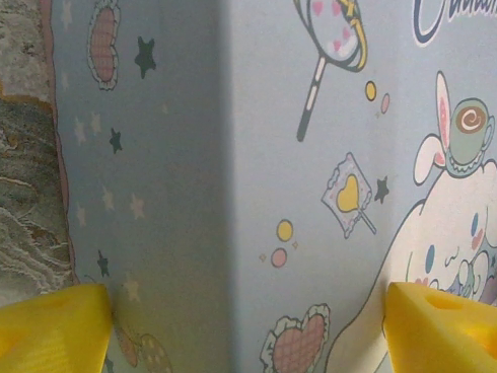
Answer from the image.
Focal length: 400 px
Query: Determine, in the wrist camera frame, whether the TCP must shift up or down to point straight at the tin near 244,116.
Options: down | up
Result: up
